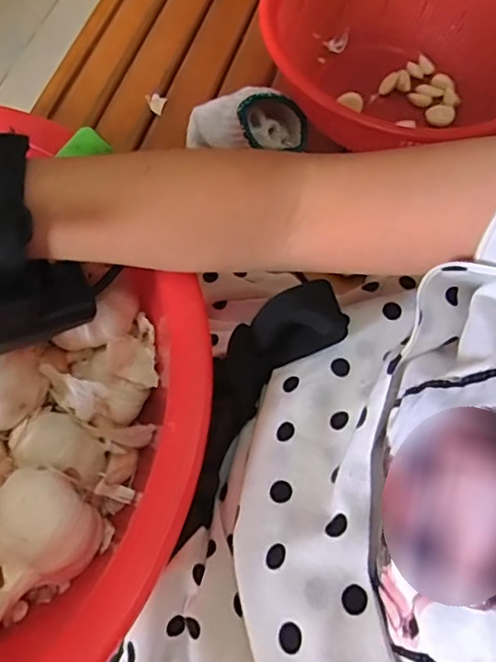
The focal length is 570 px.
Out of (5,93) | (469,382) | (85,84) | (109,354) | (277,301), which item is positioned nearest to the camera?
(469,382)

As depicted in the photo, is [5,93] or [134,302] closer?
[134,302]

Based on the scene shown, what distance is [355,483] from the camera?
216 mm

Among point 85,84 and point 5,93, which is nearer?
point 85,84

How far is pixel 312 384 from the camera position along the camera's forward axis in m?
0.26

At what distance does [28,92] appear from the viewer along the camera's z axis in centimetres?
96.9

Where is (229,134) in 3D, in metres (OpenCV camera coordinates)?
(-0.017, -0.173, 0.485)

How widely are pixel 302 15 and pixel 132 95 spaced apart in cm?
19.2

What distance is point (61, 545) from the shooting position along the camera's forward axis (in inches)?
10.59

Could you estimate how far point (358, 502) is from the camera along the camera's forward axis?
0.703ft

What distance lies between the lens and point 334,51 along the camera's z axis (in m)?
0.59

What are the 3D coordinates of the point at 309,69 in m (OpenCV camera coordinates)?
(0.066, -0.283, 0.585)

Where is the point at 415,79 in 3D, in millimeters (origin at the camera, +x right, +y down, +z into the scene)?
(182, -273, 589)

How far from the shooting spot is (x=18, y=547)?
0.27 m

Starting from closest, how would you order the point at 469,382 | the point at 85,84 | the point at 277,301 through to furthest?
1. the point at 469,382
2. the point at 277,301
3. the point at 85,84

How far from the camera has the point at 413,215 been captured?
0.22 meters

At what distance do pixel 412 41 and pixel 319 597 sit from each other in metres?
0.58

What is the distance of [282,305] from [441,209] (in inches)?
3.29

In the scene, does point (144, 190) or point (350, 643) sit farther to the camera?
point (144, 190)

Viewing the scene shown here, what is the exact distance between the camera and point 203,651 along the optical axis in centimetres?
24.6

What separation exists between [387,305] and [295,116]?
27.2cm

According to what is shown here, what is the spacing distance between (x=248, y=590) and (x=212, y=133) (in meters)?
0.39

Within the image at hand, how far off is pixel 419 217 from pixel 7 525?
22.1 cm
